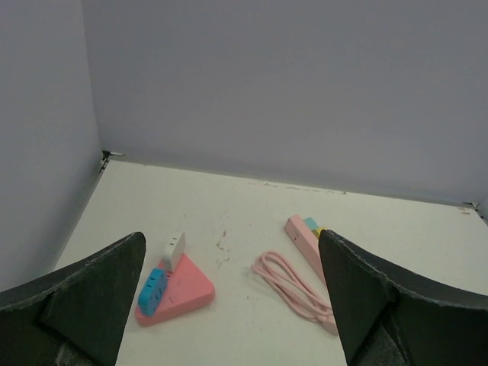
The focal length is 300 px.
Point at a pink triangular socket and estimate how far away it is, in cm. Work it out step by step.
Pixel: (191, 291)
Edges: (157, 322), (201, 272)
Size in the image = √((201 − 157)² + (322 − 272)²) = 67 px
Real size ≈ 10.8 cm
Depth = focal length × real size ÷ size in the image = 300 × 10.8 ÷ 67 = 48.4 cm
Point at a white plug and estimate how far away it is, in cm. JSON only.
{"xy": [173, 251], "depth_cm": 50.3}
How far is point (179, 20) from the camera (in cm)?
59.2
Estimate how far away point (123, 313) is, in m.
0.118
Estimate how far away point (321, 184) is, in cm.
89.3
